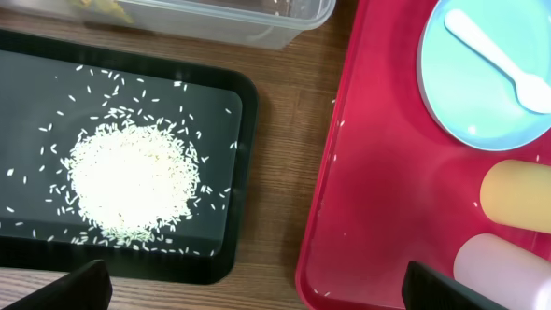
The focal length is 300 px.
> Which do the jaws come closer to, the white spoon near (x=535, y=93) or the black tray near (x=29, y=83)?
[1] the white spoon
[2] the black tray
[2]
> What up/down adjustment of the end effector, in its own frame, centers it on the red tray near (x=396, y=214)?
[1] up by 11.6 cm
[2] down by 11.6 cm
[2]
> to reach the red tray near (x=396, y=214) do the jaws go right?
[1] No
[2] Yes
[2]
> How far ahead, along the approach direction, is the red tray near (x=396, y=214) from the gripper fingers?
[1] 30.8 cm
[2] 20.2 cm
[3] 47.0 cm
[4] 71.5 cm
[2]
